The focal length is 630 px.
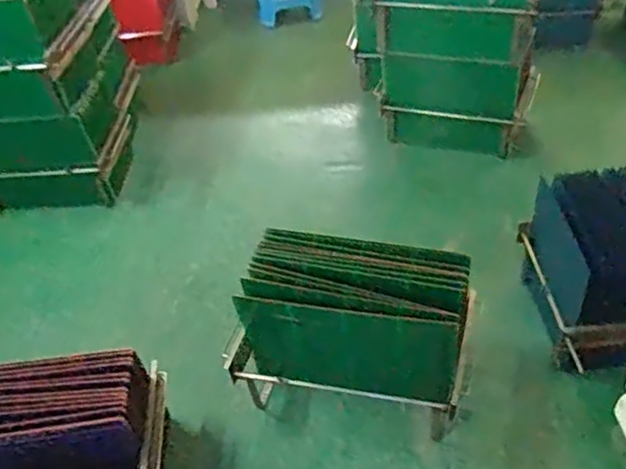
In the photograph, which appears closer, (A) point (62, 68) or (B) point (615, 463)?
(B) point (615, 463)

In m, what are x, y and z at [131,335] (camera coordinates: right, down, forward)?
(-0.692, 0.401, 2.428)

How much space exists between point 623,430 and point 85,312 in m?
2.00

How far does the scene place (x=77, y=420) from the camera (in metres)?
1.66

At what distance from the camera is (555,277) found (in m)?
2.01

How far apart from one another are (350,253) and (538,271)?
0.68 metres

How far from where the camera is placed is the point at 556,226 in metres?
2.07

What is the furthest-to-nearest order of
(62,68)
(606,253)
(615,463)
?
(62,68)
(606,253)
(615,463)

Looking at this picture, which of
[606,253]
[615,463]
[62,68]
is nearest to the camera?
[615,463]

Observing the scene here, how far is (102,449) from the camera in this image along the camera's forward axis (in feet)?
5.36

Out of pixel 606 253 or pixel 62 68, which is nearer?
pixel 606 253

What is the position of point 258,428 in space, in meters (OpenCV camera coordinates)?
(-0.170, 0.622, 1.935)

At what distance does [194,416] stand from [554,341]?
1.18 m

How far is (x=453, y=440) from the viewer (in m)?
1.88

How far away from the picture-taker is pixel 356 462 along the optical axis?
182.2cm

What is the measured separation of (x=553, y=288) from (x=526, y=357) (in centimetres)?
24.2

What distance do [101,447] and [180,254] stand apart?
136.9 centimetres

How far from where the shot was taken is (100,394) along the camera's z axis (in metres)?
1.67

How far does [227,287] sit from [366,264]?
2.524 ft

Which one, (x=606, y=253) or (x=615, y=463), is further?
(x=606, y=253)

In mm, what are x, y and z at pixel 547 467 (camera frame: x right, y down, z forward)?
(729, 720, 1808)

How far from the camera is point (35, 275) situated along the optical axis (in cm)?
268.0

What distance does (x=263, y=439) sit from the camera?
191.7 centimetres
